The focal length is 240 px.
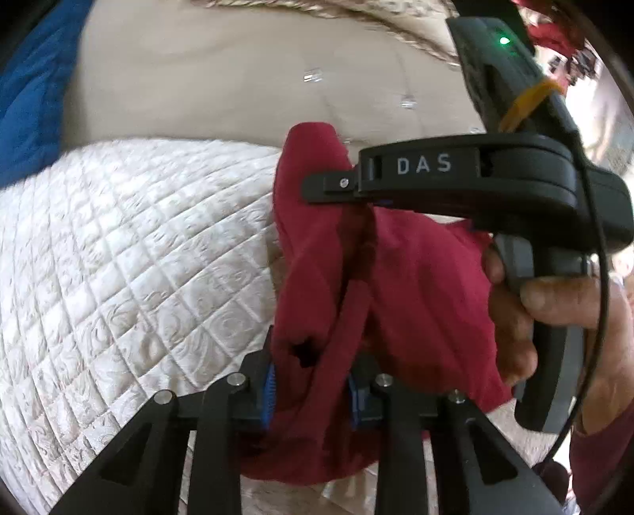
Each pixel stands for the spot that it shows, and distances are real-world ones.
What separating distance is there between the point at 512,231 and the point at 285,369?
0.115 meters

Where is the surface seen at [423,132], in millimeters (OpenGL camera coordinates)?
(201, 239, -333)

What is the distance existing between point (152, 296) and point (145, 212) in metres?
0.102

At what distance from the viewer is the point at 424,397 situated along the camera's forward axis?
71 millimetres

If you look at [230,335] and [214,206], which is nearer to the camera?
[230,335]

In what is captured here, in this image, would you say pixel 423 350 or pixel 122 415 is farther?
pixel 423 350

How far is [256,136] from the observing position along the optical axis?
335 mm

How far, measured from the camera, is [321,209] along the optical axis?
133mm

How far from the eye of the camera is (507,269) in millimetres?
78

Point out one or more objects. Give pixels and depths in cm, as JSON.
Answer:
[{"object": "white quilted bed cover", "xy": [139, 258], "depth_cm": 17.5}, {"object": "dark red garment", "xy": [416, 285], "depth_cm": 19.2}]

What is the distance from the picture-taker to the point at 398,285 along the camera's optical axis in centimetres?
18.8

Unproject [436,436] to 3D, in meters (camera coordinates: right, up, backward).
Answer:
(0.045, -0.057, -0.060)

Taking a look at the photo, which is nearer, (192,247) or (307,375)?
(307,375)

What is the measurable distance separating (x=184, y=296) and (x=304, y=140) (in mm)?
145

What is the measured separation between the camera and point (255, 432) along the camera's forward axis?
65mm

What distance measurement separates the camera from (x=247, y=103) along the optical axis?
0.967ft

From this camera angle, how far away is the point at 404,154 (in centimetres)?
7.0

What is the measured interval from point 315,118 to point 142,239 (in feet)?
0.968
